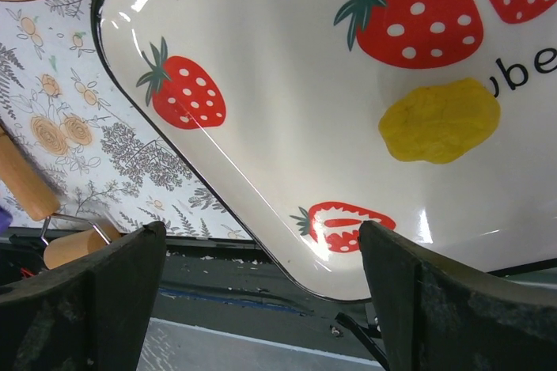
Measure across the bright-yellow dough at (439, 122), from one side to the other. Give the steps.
Real size ≈ 3.5 cm
Opposite edges: (418, 89), (461, 155)
Apparent size = √((461 − 418)² + (155 − 89)²) = 79 px
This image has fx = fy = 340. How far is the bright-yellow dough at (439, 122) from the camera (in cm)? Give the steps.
Distance = focal length × real size ÷ apparent size = 340 × 3.5 ÷ 79 = 15.1 cm
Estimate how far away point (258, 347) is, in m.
0.384
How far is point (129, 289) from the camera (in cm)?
11.0
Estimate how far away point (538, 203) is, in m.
0.181
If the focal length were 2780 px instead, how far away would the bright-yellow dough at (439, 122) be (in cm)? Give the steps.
Distance = focal length × real size ÷ apparent size = 2780 × 3.5 ÷ 79 = 123.2 cm
